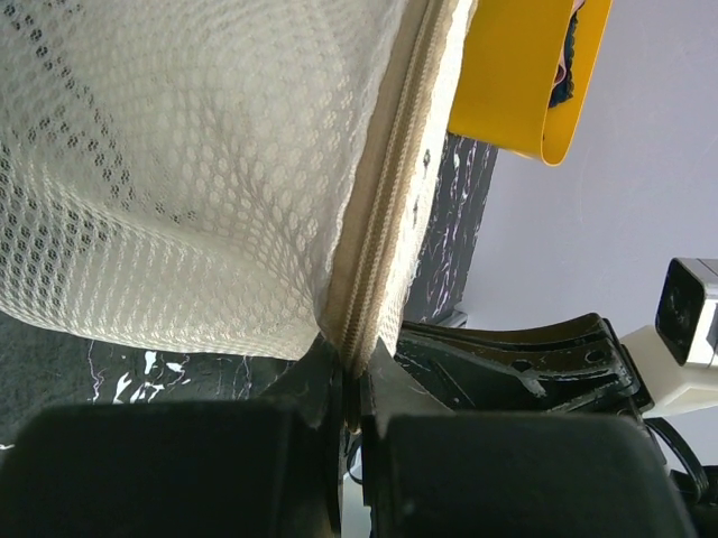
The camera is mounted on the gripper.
Not the pixel distance, the real one: how far is the point at (692,77) from the point at (40,102)?
(A) 20 inches (B) 30 inches (C) 70 inches (D) 46 inches

B

Report the depth value at the point at (526,172).
(A) 7 inches (B) 14 inches (C) 29 inches (D) 60 inches

C

From where the camera is, is the point at (546,163) the more distant one compared to the point at (692,77)?
(A) Yes (B) No

B

